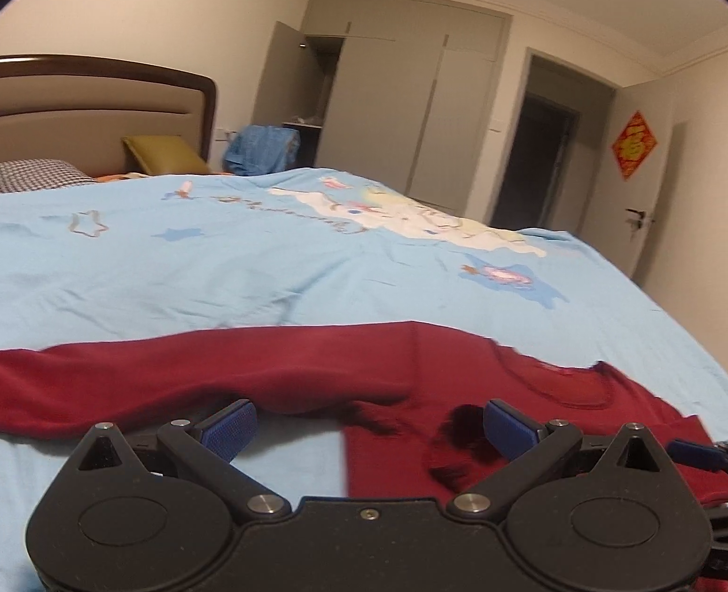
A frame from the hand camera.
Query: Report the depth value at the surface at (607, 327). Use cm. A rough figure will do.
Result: About 57 centimetres.
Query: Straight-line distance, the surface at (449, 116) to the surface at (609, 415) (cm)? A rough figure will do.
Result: Approximately 271 centimetres.
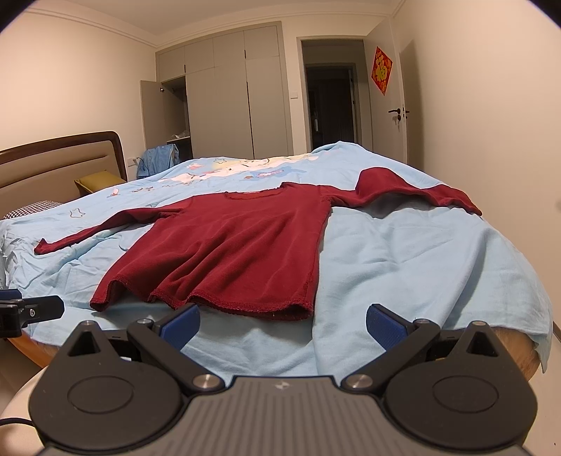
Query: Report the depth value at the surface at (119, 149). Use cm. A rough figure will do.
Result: About 209 centimetres.
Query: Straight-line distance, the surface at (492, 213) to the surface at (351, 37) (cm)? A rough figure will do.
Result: Approximately 258 centimetres.
